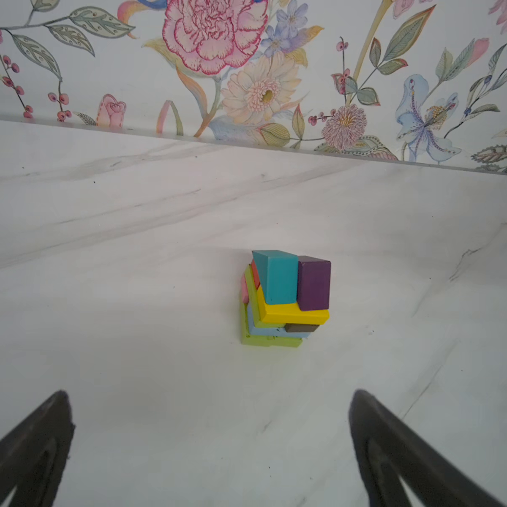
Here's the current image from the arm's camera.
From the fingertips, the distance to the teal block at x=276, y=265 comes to 17.2 cm.
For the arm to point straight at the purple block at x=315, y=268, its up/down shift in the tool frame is 4.3 cm down.
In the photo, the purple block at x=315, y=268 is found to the right of the gripper.
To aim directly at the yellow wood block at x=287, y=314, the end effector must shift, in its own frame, down.
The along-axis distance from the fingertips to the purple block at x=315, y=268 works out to 15.7 cm.
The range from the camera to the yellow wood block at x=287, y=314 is 25.2 cm.
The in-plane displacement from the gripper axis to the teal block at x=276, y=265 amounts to 6.0 cm right and 3.9 cm down.
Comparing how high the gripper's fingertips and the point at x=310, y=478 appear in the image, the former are higher.
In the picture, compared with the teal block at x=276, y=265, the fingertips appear lower.
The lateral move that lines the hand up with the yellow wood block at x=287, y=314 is 7.0 cm right.
